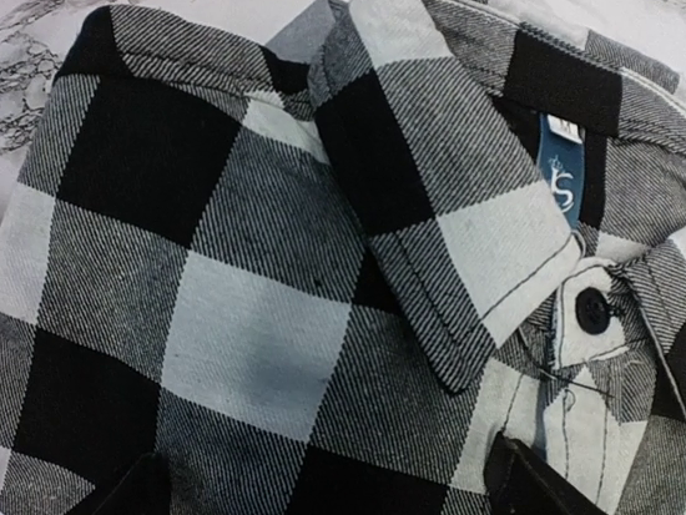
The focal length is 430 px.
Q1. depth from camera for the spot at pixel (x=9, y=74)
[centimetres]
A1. Its depth is about 17.8 cm.

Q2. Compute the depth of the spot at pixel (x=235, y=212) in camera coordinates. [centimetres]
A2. Around 9.6 cm.

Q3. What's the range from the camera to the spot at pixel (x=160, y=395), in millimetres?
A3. Around 92 mm.

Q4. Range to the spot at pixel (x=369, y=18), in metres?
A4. Its depth is about 0.096 m.

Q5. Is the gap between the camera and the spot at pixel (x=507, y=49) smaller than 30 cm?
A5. yes

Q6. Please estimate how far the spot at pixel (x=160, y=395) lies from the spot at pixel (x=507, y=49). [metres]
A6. About 0.135 m apart.

